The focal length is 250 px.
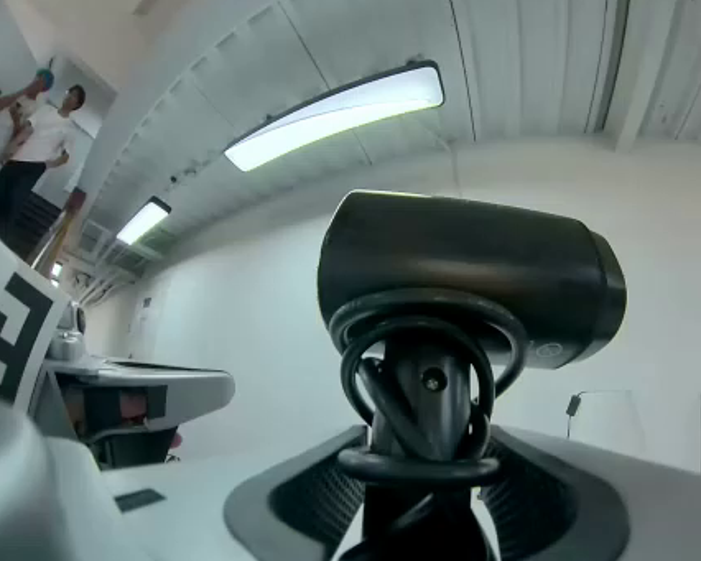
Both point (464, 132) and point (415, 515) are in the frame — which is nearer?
point (415, 515)

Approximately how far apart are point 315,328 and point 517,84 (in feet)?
5.558

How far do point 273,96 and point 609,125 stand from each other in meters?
1.884

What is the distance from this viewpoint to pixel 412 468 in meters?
0.065

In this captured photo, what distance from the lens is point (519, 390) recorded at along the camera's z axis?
2.351ft

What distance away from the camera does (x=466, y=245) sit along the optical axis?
8.6 centimetres

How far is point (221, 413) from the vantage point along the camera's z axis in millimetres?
1513

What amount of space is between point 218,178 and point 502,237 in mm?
2220

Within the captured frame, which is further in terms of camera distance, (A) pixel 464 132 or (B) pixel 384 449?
(A) pixel 464 132

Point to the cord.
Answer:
(428, 370)

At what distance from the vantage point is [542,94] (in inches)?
36.31

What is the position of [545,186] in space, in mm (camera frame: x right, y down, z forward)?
(904, -484, 924)

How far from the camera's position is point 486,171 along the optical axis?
1.124 metres

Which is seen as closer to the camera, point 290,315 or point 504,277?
point 504,277

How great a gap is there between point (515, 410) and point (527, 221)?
3.102 feet

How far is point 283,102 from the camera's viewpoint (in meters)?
1.247

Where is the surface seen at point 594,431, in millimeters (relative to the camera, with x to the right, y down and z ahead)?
(581, 381, 354)

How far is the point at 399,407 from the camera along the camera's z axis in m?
0.081
